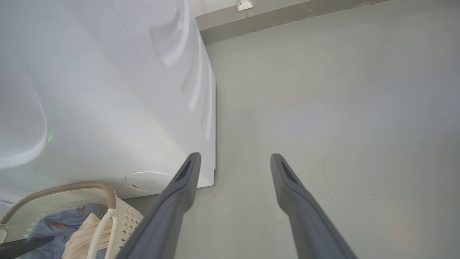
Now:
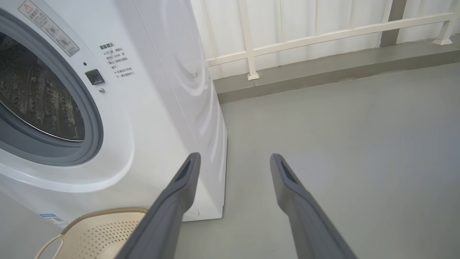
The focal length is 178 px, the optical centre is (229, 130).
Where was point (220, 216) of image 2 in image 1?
[211, 183]
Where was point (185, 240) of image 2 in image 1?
hidden
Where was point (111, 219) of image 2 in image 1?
[64, 199]
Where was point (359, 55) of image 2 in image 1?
out of view
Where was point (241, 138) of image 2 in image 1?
[233, 85]
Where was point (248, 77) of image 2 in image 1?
[239, 7]
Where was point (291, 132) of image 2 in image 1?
[297, 72]
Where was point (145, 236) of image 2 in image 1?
on the gripper
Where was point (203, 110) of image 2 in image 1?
[168, 30]
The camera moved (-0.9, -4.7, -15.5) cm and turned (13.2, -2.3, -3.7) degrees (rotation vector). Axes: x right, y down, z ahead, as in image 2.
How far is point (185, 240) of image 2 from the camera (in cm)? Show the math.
Match in image 1: hidden, so can't triangulate
Depth: about 49.1 cm
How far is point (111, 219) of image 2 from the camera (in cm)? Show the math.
Match in image 1: (64, 199)
Lens distortion: too large to triangulate
Depth: about 47.7 cm
